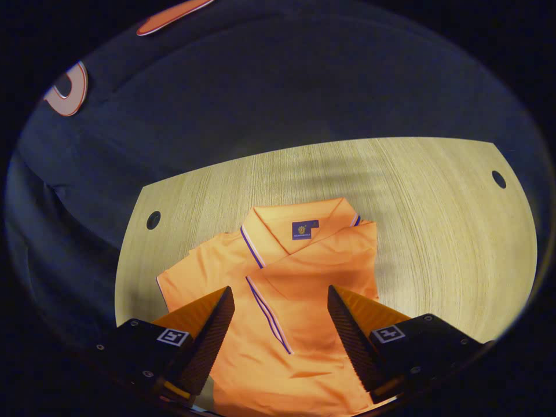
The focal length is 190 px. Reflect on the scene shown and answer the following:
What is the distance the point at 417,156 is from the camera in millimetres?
280

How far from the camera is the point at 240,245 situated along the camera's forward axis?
0.891 feet

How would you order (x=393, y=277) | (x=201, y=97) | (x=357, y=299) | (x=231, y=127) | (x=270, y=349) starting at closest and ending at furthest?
(x=357, y=299), (x=270, y=349), (x=393, y=277), (x=201, y=97), (x=231, y=127)

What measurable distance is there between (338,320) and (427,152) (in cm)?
39.1

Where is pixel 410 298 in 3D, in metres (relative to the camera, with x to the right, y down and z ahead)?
(0.176, 0.133, 0.170)

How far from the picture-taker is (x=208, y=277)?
0.846 feet

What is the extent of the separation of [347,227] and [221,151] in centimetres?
29.8

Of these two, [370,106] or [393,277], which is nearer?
[393,277]

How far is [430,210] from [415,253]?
3.49 inches

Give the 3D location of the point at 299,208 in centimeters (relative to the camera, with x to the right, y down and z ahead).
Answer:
(3.3, 0.0, 28.4)

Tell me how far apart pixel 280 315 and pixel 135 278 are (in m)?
0.341

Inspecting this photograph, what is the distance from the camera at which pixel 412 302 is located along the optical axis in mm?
166

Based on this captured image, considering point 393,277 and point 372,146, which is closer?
point 393,277

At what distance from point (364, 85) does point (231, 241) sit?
0.342 metres

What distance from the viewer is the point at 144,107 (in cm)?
21.5

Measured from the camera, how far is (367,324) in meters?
0.077

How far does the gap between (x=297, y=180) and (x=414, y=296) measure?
0.282 meters

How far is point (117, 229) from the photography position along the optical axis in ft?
1.586

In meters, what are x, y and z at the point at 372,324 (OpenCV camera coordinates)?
(0.054, 0.074, 0.076)

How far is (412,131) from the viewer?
0.270 metres

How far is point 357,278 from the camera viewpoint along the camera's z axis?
20.7cm

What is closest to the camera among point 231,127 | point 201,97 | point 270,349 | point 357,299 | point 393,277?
point 357,299
